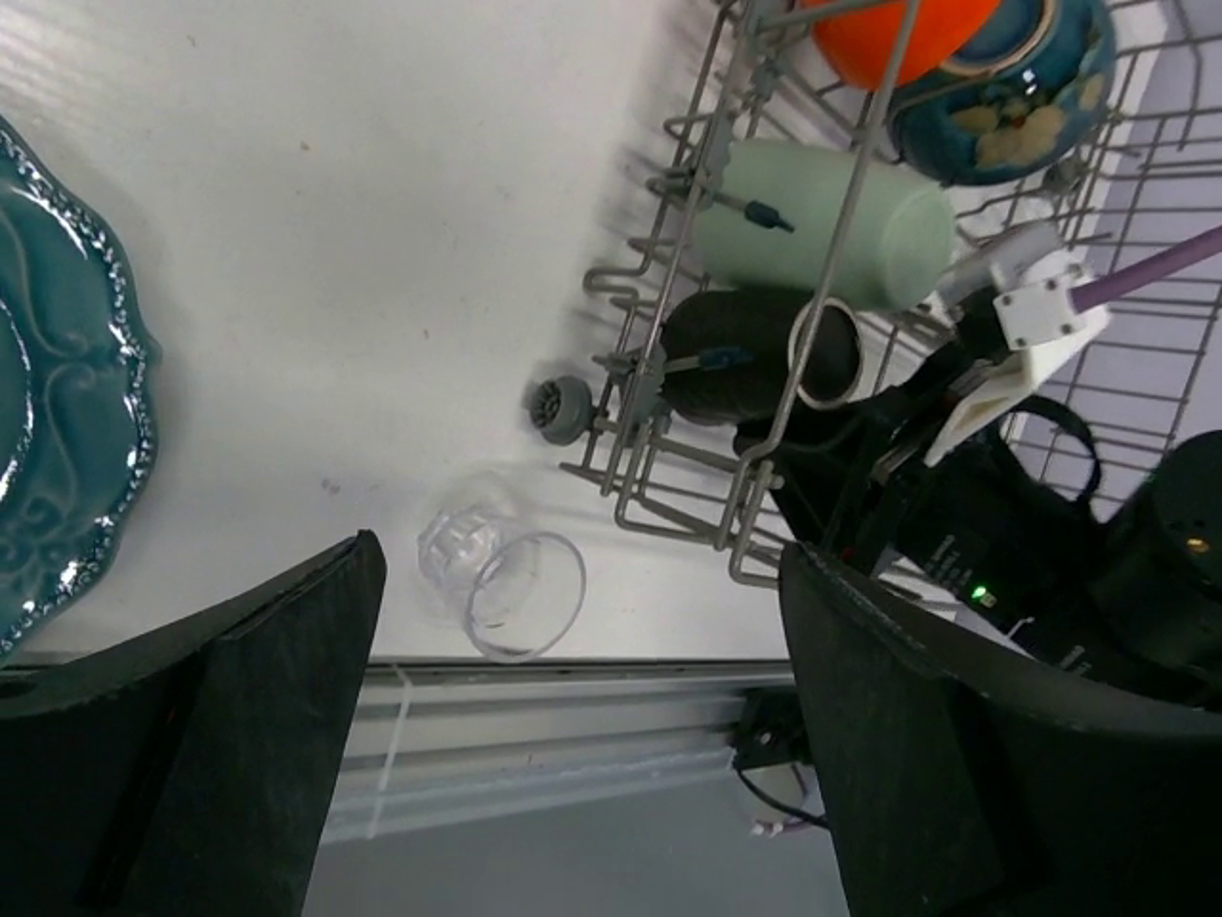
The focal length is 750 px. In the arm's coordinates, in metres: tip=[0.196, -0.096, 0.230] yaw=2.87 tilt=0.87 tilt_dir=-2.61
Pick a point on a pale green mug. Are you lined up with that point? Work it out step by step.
Pale green mug: at (898, 253)
Going straight down, the gripper lands at: (264, 381)
Gap right in the image ≈ 0.213 m
Gap up in the image ≈ 0.055 m
Image right, in the arm's axes = (cos(yaw), sin(yaw)) = (cos(2.87), sin(2.87)) = (-0.963, 0.268)
Image up, in the arm's axes = (-sin(yaw), cos(yaw)) = (-0.268, -0.963)
Move = gap right · image right + gap up · image up = 0.213 · (-0.963, 0.268) + 0.055 · (-0.268, -0.963) = (-0.220, 0.004) m
Target = tip + move = (0.196, -0.096) + (-0.220, 0.004) = (-0.024, -0.092) m
Distance to move = √((-0.220)² + 0.004²) = 0.220 m
Lined up (within 0.02 m)? 0.220 ≥ 0.02, so no
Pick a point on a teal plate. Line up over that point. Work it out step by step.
Teal plate: at (79, 352)
Going straight down, the gripper lands at: (264, 381)
Gap right in the image ≈ -0.064 m
Gap up in the image ≈ 0.023 m
Image right, in the arm's axes = (cos(yaw), sin(yaw)) = (cos(2.87), sin(2.87)) = (-0.963, 0.268)
Image up, in the arm's axes = (-sin(yaw), cos(yaw)) = (-0.268, -0.963)
Move = gap right · image right + gap up · image up = -0.064 · (-0.963, 0.268) + 0.023 · (-0.268, -0.963) = (0.055, -0.039) m
Target = tip + move = (0.196, -0.096) + (0.055, -0.039) = (0.251, -0.135) m
Distance to move = √(0.055² + (-0.039)²) = 0.067 m
Lined up to begin with (within 0.02 m)? 0.067 ≥ 0.02, so no
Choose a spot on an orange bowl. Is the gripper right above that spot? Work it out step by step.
Orange bowl: at (854, 42)
Going straight down, the gripper lands at: (264, 381)
Gap right in the image ≈ 0.260 m
Gap up in the image ≈ 0.150 m
Image right, in the arm's axes = (cos(yaw), sin(yaw)) = (cos(2.87), sin(2.87)) = (-0.963, 0.268)
Image up, in the arm's axes = (-sin(yaw), cos(yaw)) = (-0.268, -0.963)
Move = gap right · image right + gap up · image up = 0.260 · (-0.963, 0.268) + 0.150 · (-0.268, -0.963) = (-0.291, -0.075) m
Target = tip + move = (0.196, -0.096) + (-0.291, -0.075) = (-0.095, -0.171) m
Distance to move = √((-0.291)² + (-0.075)²) = 0.301 m
Lined up (within 0.02 m)? 0.301 ≥ 0.02, so no
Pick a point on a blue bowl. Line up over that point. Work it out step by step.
Blue bowl: at (1020, 94)
Going straight down, the gripper lands at: (264, 381)
Gap right in the image ≈ 0.348 m
Gap up in the image ≈ 0.133 m
Image right, in the arm's axes = (cos(yaw), sin(yaw)) = (cos(2.87), sin(2.87)) = (-0.963, 0.268)
Image up, in the arm's axes = (-sin(yaw), cos(yaw)) = (-0.268, -0.963)
Move = gap right · image right + gap up · image up = 0.348 · (-0.963, 0.268) + 0.133 · (-0.268, -0.963) = (-0.371, -0.035) m
Target = tip + move = (0.196, -0.096) + (-0.371, -0.035) = (-0.175, -0.131) m
Distance to move = √((-0.371)² + (-0.035)²) = 0.373 m
Lined up to begin with (within 0.02 m)? 0.373 ≥ 0.02, so no
